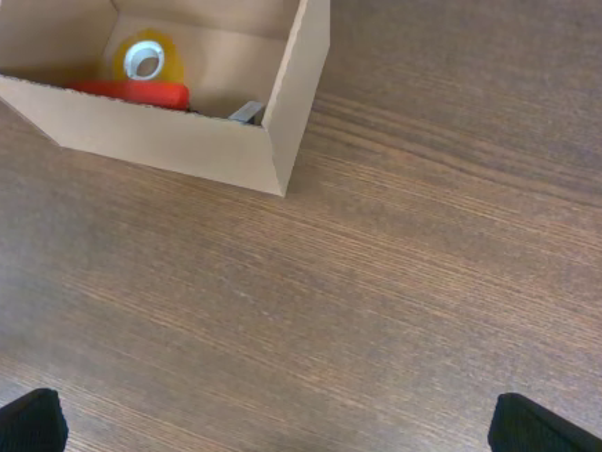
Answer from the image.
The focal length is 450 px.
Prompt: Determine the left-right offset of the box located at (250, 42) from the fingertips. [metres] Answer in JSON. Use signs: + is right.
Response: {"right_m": -0.026}

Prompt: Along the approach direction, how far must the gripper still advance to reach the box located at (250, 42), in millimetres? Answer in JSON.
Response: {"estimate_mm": 330}

